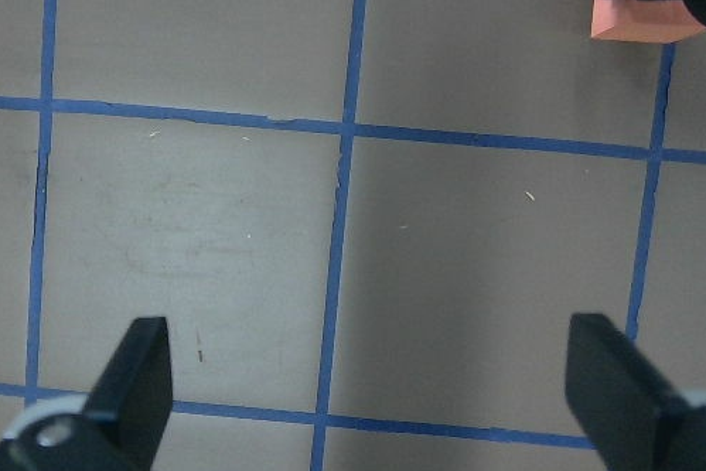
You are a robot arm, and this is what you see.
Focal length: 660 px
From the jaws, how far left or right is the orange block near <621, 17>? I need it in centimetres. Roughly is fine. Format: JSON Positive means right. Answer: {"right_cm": 18}
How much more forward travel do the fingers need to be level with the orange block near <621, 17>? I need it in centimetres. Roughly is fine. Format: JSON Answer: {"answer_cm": 31}
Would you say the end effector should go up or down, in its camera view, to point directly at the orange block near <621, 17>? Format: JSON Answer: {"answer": "up"}
